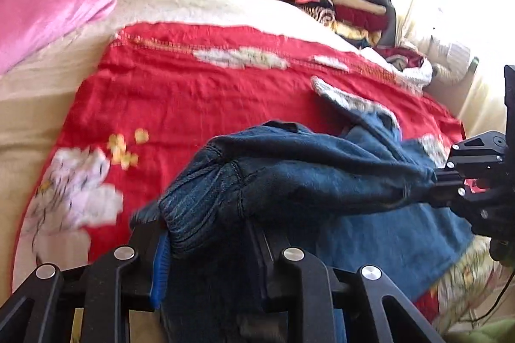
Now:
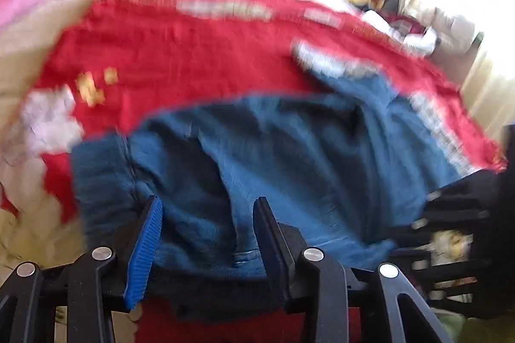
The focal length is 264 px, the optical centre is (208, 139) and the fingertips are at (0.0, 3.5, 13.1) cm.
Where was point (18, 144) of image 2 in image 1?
[52, 212]
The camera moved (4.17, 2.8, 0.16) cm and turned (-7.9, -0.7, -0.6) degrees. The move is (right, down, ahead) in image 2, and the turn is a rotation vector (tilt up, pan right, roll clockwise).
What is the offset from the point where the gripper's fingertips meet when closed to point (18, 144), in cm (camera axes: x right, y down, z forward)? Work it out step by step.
Match in image 1: (52, 212)
Lens distortion: too large to triangulate
Depth ~ 18.3 cm
Right of the camera ~ -16.3 cm
Down from the camera ~ 0.4 cm
Offset = (right, down, depth) - fingertips = (-16.3, 0.4, 18.3) - (0.0, 3.5, 13.1) = (-16.3, -3.1, 5.2) cm
Between the fingers? no
